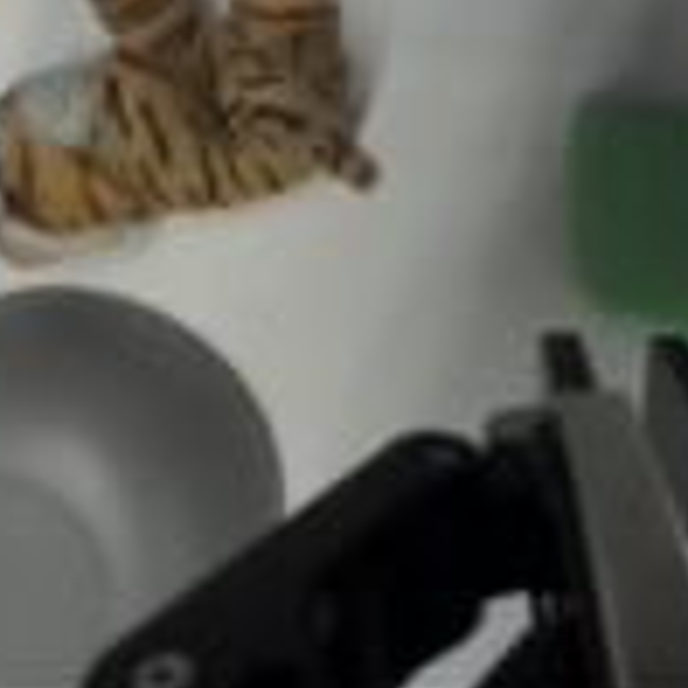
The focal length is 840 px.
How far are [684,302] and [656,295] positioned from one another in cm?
1.0

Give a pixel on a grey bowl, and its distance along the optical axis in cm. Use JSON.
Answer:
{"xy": [38, 482], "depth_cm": 31.2}

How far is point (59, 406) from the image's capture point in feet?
1.037

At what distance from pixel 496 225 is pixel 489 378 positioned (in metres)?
0.063

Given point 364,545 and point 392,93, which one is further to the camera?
point 392,93

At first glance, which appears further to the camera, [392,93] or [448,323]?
[448,323]

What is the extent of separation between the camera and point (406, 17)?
299 millimetres

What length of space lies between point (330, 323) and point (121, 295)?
8.4 centimetres

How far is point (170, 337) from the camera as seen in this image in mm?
344

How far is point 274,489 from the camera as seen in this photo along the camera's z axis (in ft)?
1.182

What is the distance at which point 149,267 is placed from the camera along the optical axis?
344mm

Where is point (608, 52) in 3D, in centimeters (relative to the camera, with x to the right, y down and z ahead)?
(9.7, -10.8, 29.2)

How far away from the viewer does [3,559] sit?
0.318 metres

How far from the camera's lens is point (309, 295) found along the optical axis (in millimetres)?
339

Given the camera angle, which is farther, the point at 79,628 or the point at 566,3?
the point at 79,628

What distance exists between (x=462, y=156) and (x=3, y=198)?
0.160 meters

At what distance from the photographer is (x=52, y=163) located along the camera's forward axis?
286 mm

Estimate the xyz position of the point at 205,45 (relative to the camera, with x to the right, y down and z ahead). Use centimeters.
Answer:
(-4.7, -10.3, 28.8)
